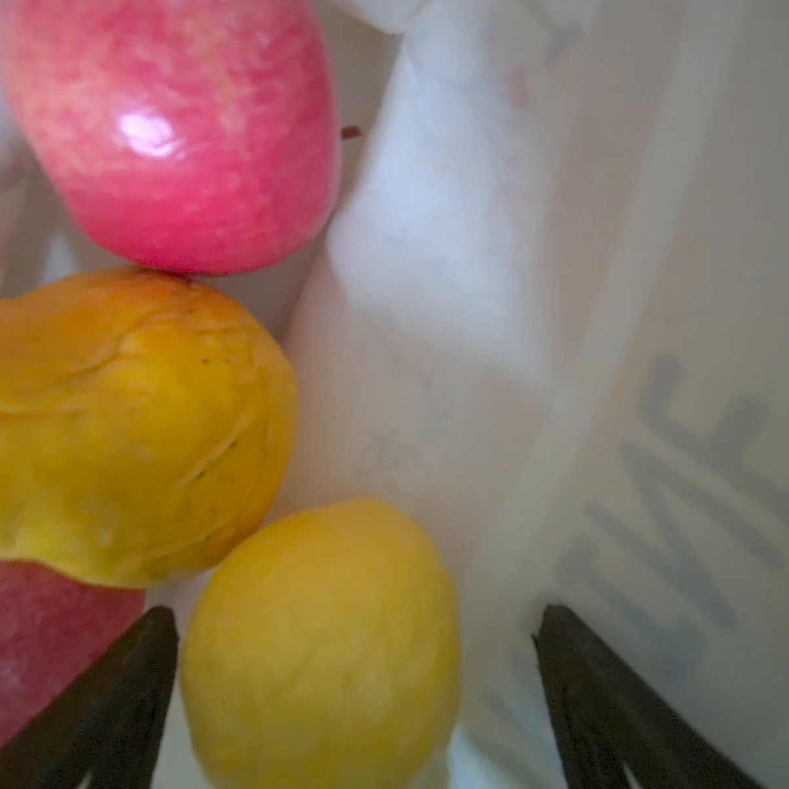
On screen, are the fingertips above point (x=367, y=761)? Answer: Yes.
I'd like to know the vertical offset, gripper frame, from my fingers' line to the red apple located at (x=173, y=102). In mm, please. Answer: 93 mm up in the tool frame.
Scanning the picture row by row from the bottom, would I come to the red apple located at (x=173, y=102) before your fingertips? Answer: No.
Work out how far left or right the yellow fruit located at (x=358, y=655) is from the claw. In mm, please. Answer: Just about 1 mm right.
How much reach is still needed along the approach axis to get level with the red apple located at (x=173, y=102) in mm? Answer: 20 mm.
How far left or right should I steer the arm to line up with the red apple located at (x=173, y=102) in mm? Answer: Looks like 28 mm left.
